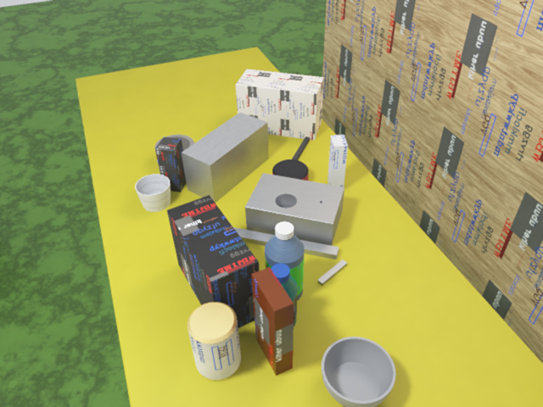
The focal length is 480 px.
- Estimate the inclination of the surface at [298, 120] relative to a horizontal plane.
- about 90 degrees
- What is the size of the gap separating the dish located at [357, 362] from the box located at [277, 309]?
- about 0.046 meters
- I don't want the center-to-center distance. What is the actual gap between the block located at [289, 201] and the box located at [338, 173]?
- about 0.055 meters
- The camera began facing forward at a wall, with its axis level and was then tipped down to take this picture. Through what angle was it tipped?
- about 41 degrees
